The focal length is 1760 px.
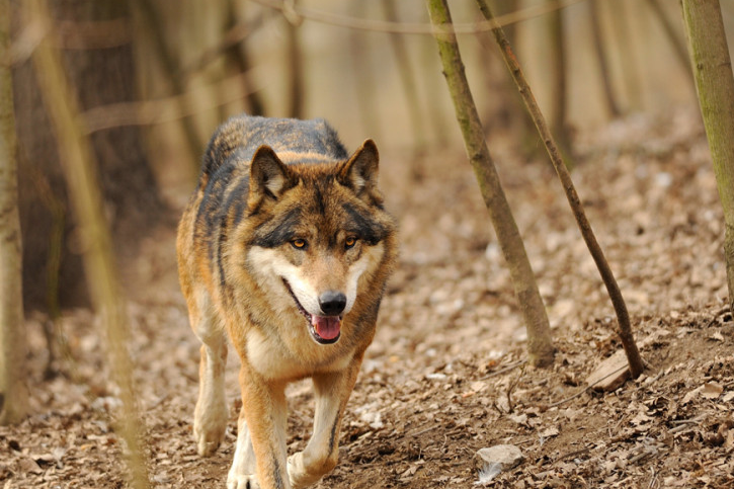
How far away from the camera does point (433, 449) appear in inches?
434

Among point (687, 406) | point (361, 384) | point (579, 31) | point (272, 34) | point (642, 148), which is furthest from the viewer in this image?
point (579, 31)

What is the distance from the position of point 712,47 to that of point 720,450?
2.40 m

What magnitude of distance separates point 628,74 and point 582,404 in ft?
111

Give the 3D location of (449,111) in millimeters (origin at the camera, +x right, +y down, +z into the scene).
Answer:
(3023, -4889, 64920)

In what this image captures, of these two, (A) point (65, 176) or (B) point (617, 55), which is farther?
(B) point (617, 55)

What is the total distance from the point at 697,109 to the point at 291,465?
20.0 meters

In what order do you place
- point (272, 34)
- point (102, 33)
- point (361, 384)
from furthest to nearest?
point (102, 33) > point (361, 384) > point (272, 34)

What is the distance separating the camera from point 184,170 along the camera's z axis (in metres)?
38.9

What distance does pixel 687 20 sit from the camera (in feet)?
33.3

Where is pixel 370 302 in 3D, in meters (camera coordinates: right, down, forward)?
(0.02, 0.34, 10.42)

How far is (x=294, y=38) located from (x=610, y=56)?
35262 mm

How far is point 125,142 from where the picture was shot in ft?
76.6

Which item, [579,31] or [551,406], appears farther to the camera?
[579,31]

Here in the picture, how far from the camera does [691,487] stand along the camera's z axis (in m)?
8.66

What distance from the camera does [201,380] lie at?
1252cm

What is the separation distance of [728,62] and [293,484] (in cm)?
354

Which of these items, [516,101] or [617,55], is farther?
[617,55]

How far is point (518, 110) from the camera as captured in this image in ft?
87.5

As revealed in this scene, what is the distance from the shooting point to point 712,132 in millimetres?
10107

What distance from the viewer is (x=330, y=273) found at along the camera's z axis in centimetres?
938

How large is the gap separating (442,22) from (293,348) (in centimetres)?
254

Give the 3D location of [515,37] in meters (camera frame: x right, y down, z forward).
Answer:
(2.35, -3.26, 27.82)
